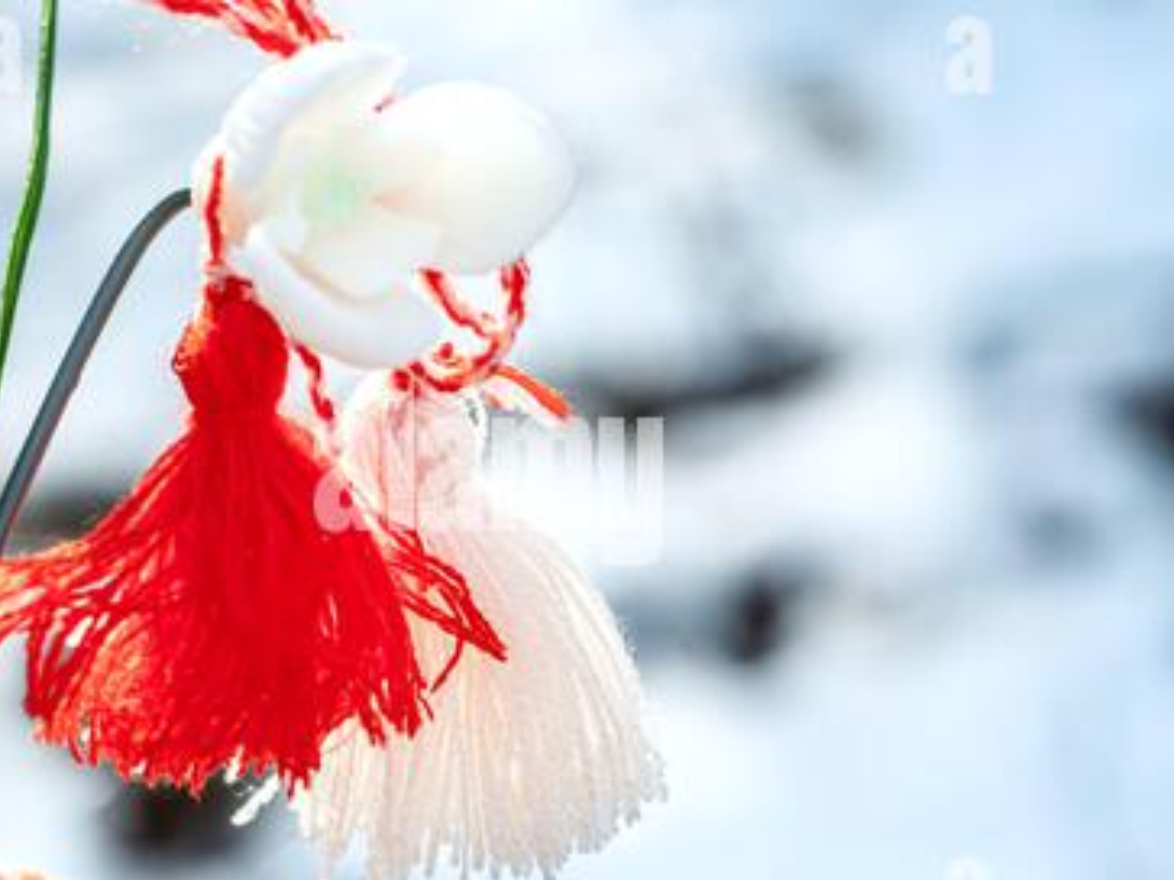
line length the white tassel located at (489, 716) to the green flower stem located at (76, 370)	36 mm.
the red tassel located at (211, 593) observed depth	210 mm.
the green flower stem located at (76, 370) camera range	218 mm.
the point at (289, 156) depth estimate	202 mm.
